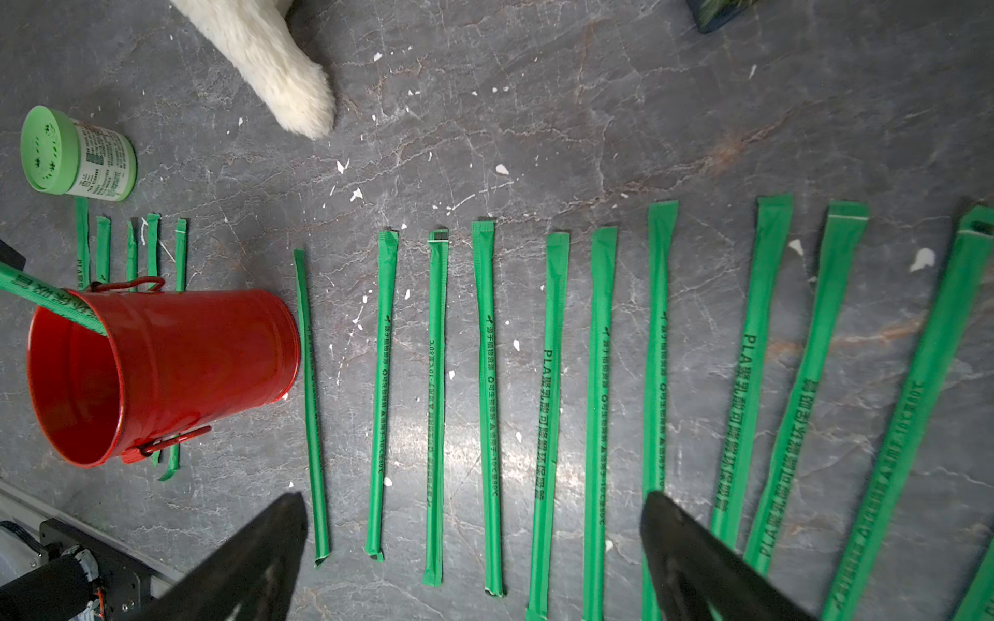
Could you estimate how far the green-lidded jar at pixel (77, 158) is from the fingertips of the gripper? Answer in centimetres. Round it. 44 centimetres.
